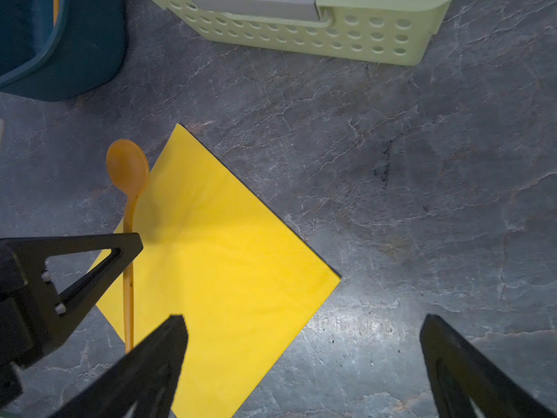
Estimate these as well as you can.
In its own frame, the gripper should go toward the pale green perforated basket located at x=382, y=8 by 1 inch right and 4 inches up.
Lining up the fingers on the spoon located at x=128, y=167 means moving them 6 inches left and 0 inches up.
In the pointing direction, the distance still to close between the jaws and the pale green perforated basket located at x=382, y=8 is 3 inches.
